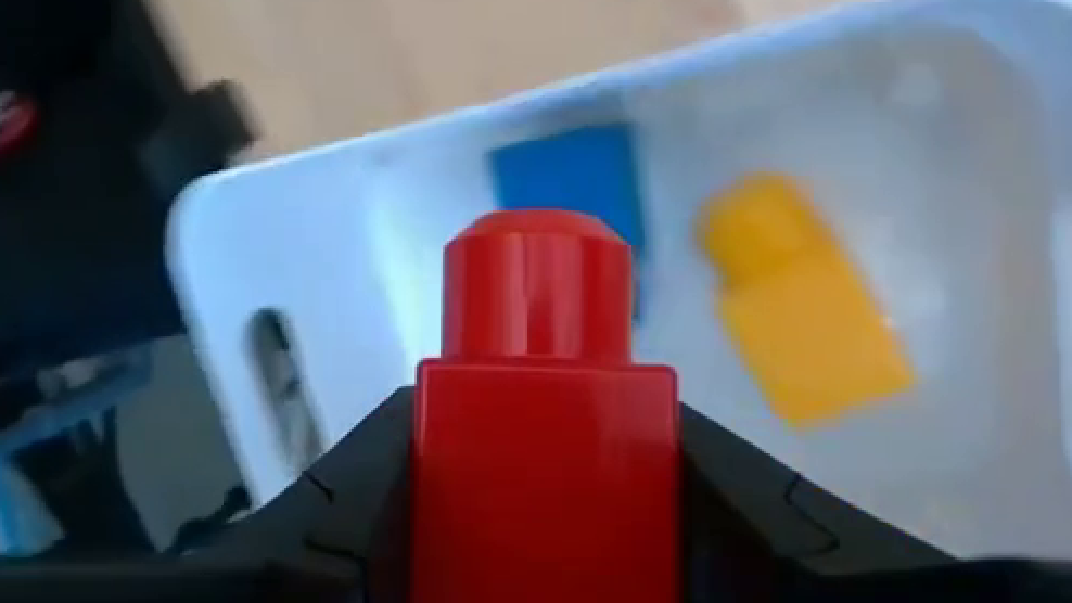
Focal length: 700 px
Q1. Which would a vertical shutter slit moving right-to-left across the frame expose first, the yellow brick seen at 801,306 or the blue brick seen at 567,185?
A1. The yellow brick.

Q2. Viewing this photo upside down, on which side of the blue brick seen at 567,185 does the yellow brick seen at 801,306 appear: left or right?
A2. Left.

